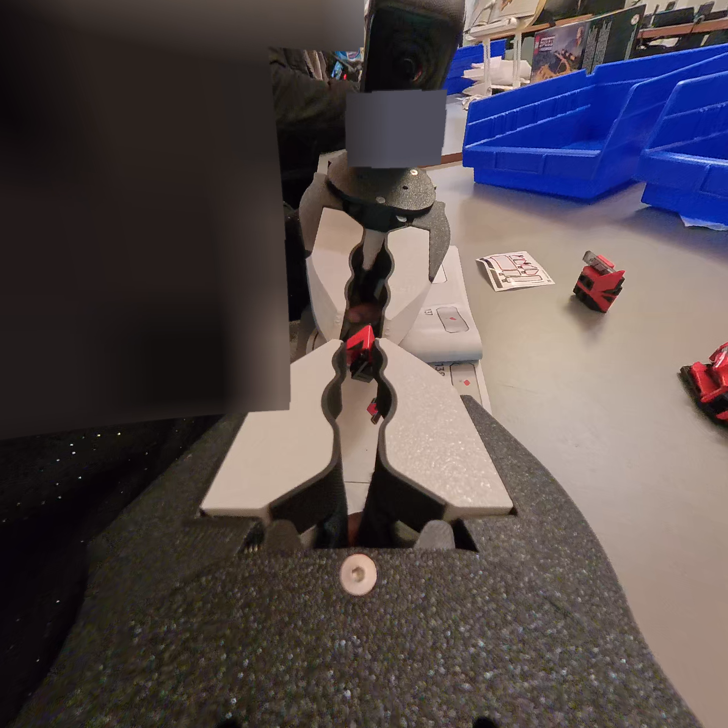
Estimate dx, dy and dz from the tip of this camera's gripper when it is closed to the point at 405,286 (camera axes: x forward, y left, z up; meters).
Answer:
(0.025, -0.025, 0.034)

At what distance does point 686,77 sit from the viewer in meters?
0.31

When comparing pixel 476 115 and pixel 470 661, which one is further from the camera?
pixel 476 115

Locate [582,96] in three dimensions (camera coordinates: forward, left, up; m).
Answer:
(0.509, -0.364, 0.445)

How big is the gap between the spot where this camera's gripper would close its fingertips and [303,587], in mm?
106

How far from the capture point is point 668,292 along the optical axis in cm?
24.6

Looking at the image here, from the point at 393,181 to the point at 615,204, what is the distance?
0.33 metres

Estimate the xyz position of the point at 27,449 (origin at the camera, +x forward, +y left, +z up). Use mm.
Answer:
(156, 172, -44)

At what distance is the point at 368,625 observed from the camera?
0.146ft

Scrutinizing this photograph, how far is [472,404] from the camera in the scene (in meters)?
0.09

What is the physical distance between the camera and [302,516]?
0.229 feet

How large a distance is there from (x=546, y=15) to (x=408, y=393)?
4.67 metres

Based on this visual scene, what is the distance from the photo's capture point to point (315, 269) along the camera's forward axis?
0.16 meters

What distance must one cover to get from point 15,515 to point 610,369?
344 millimetres

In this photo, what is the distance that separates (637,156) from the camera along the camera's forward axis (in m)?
0.36

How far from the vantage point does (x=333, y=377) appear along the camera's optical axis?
0.10m

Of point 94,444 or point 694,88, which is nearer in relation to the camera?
point 94,444

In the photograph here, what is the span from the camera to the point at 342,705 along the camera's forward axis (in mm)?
38

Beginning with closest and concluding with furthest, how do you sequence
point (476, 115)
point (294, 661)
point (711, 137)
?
point (294, 661)
point (711, 137)
point (476, 115)

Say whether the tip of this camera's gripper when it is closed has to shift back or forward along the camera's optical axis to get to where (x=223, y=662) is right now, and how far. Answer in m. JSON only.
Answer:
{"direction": "back", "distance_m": 0.103}

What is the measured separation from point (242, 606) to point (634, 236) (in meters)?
0.43

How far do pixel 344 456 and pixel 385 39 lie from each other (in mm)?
214

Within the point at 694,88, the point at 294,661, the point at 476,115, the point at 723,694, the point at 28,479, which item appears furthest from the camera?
the point at 476,115

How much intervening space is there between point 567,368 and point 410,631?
0.703 feet

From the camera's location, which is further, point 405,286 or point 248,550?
point 405,286

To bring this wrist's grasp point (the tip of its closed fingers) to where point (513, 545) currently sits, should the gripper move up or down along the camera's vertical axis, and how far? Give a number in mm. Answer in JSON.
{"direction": "down", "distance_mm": 43}

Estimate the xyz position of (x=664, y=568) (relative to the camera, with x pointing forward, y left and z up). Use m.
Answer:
(0.128, -0.126, -0.086)
